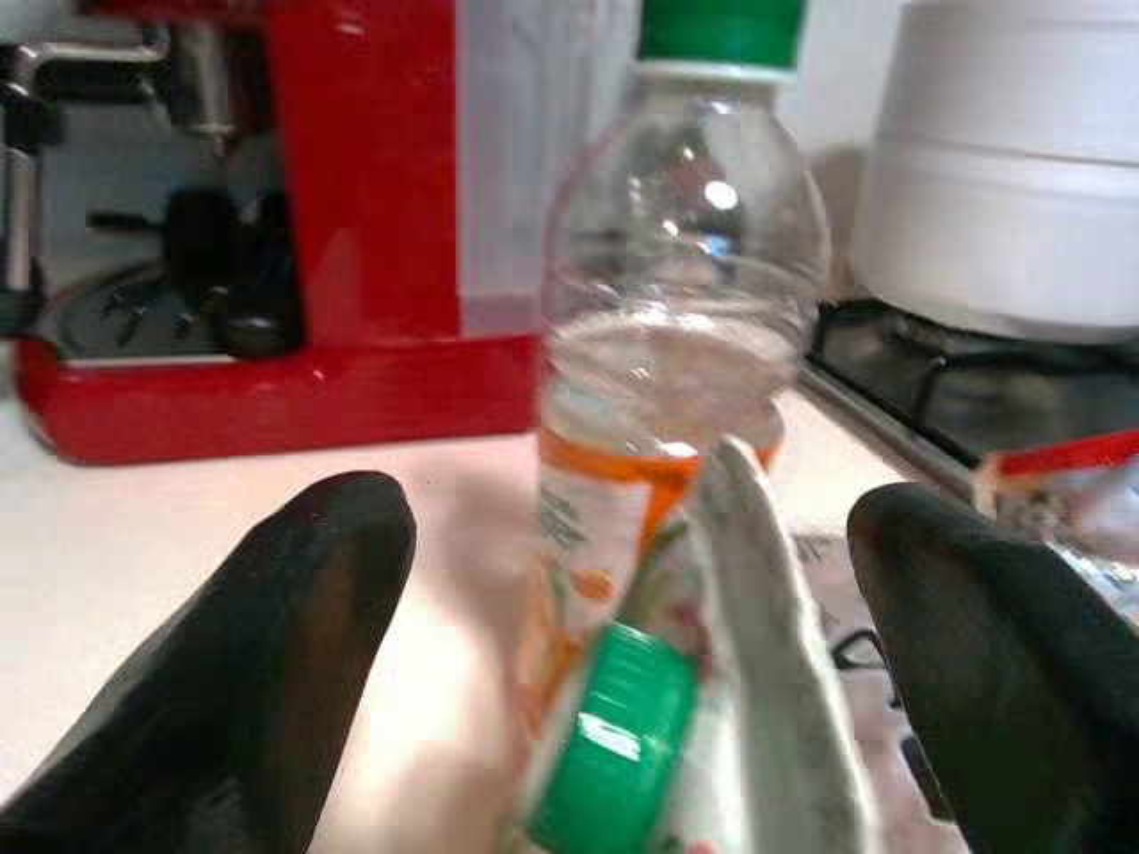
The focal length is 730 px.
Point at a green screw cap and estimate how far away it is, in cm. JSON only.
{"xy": [607, 790], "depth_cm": 8.2}
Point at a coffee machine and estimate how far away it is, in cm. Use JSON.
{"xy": [191, 354], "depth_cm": 30.4}
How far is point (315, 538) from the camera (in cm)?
7.5
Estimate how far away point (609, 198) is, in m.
0.132
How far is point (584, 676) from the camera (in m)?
0.090
